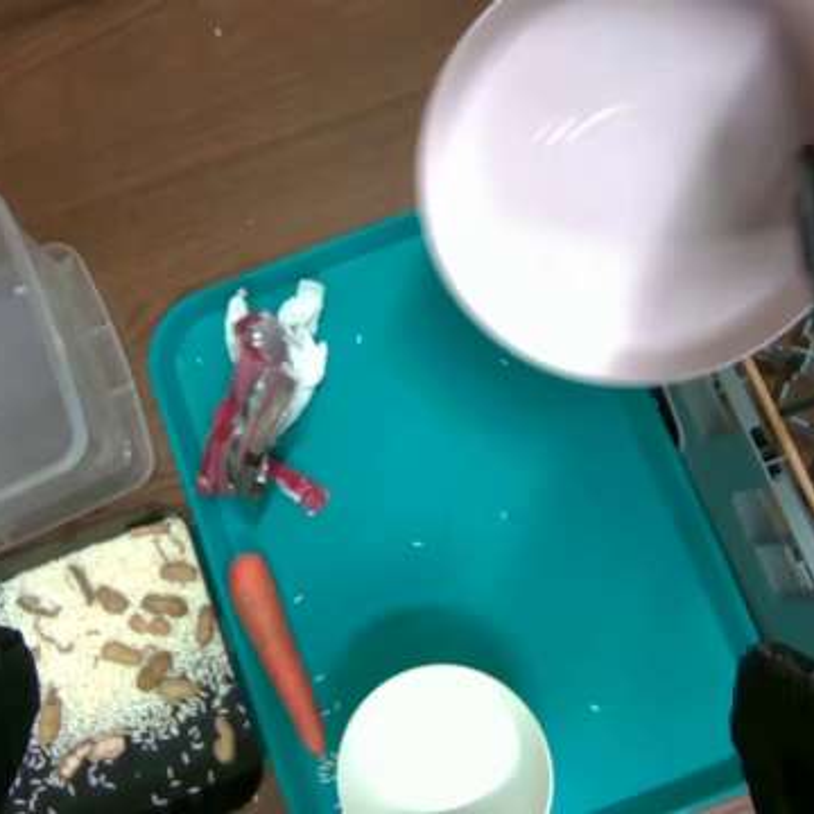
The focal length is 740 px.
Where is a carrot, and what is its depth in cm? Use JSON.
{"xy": [252, 579], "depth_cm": 45.0}
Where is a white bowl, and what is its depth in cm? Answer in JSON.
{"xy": [442, 747], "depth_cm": 41.6}
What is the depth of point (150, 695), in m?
0.464
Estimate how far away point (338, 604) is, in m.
0.470
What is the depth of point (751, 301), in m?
0.321
